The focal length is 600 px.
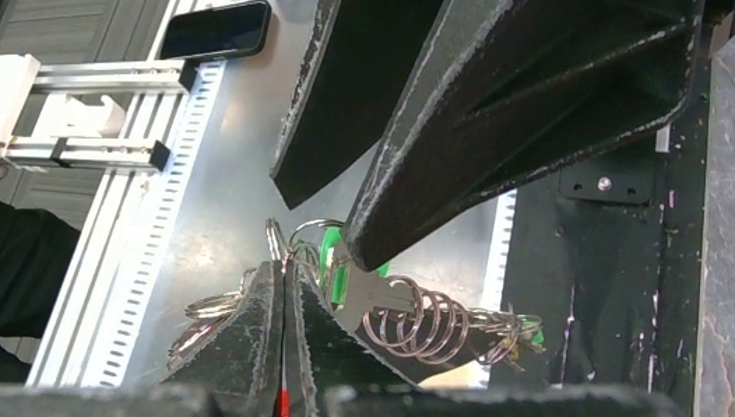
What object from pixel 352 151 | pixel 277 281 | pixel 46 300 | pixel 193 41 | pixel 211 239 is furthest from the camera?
pixel 46 300

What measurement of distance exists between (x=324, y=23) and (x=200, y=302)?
511mm

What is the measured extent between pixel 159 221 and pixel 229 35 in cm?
24.1

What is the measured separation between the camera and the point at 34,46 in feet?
7.111

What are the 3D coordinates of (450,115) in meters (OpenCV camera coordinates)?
(0.016, -0.018, 0.119)

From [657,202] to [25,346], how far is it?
0.838m

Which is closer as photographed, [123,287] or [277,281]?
[277,281]

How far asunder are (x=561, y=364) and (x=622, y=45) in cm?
40.6

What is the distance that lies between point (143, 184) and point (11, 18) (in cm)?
213.2

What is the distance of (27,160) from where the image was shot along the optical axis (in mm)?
729

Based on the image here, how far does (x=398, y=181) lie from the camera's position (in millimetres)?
123

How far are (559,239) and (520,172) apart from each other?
40.6cm

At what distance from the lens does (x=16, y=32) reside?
2238 millimetres

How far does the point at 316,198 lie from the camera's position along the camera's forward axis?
0.606 m

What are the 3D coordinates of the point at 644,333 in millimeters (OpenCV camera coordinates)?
(208, 95, 484)

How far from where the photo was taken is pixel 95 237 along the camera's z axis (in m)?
0.673

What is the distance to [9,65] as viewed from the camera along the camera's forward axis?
0.761 metres

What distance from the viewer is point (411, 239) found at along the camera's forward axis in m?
0.137

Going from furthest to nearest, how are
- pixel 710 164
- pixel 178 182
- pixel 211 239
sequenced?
pixel 178 182 > pixel 211 239 > pixel 710 164

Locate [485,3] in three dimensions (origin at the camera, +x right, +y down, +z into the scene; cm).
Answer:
(2.0, -3.5, 10.7)

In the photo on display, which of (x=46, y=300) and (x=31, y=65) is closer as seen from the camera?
(x=31, y=65)

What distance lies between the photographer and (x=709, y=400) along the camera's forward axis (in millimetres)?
458

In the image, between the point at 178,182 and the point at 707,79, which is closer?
the point at 707,79
